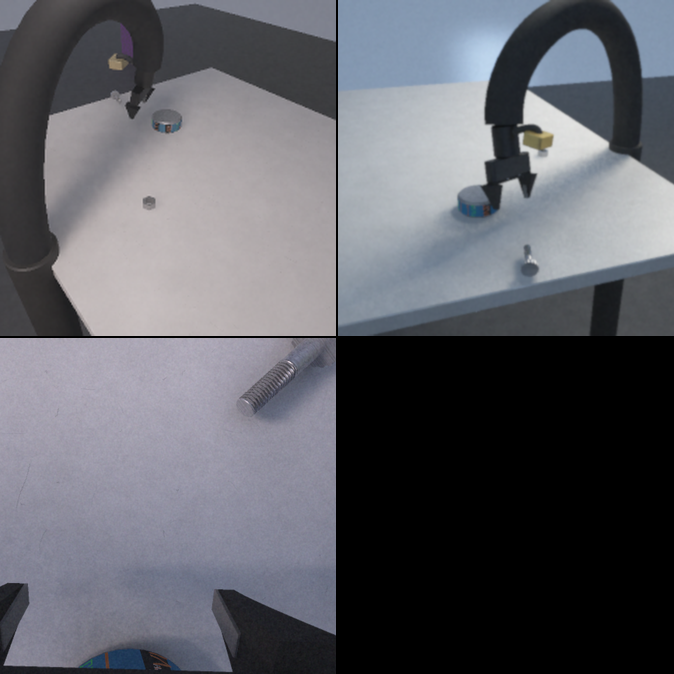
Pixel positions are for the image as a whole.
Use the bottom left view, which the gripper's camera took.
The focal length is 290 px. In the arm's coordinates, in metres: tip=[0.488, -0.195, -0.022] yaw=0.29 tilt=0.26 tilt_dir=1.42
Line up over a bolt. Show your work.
Bolt: pixel (292, 369)
Where the gripper would land: (113, 571)
Offset right in the image ~ 0.087 m
Offset up in the image ~ 0.109 m
Image right, in the arm's axes = (cos(yaw), sin(yaw)) = (cos(0.29), sin(0.29)) = (0.958, 0.286)
Image up, in the arm's axes = (-sin(yaw), cos(yaw)) = (-0.286, 0.958)
Move = offset right * image right + offset up * image up = 0.087 * (0.958, 0.286) + 0.109 * (-0.286, 0.958) = (0.052, 0.129) m
New position = tip + move = (0.488, -0.195) + (0.052, 0.129) = (0.540, -0.066) m
Distance to move = sqrt(0.052**2 + 0.129**2) = 0.139 m
Lined up to begin with (within 0.02 m)? 0.139 >= 0.02, so no
